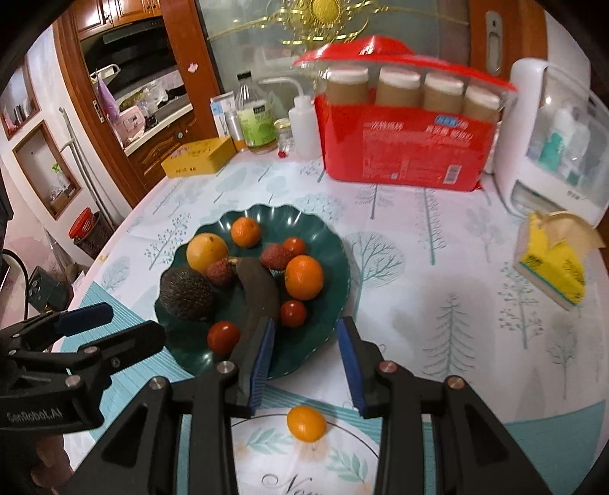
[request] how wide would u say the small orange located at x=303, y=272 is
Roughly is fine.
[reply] Approx. 4cm.
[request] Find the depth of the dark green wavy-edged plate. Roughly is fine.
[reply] Approx. 31cm.
